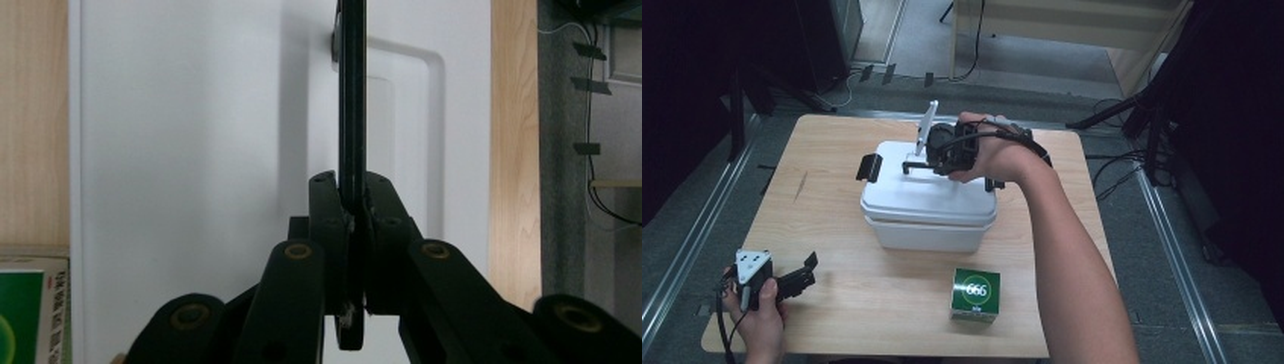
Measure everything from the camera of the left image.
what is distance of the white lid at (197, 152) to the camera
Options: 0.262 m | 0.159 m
0.159 m
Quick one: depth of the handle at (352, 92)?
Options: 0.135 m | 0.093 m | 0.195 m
0.093 m
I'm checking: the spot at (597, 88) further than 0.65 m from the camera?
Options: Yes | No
Yes
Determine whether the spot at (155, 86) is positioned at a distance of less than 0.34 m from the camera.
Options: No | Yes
Yes
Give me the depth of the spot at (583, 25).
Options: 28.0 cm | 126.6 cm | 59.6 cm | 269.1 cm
126.6 cm
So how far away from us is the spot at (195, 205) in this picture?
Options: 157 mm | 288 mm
157 mm
